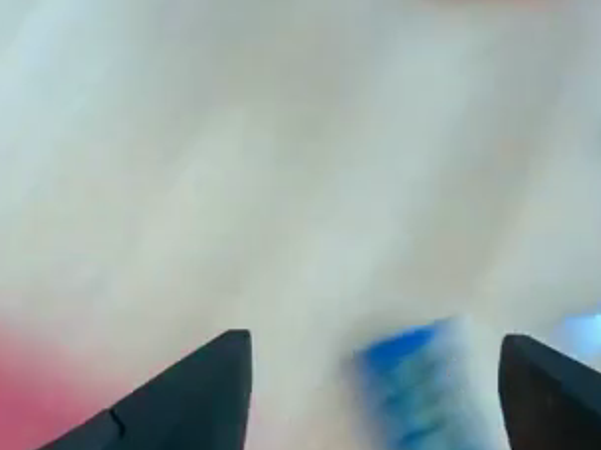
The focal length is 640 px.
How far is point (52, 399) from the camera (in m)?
0.24
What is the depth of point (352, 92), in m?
0.30
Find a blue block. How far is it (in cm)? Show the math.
Location: (411, 381)
Endpoints: (378, 426), (465, 397)
Size in pixels = √((465 - 378)² + (426 - 397)²) = 92 px
True size ≈ 4.0 cm
Distance from the camera = focal length · true size / size in pixels = 640 · 4.0 / 92 = 27.8 cm
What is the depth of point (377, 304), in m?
0.28
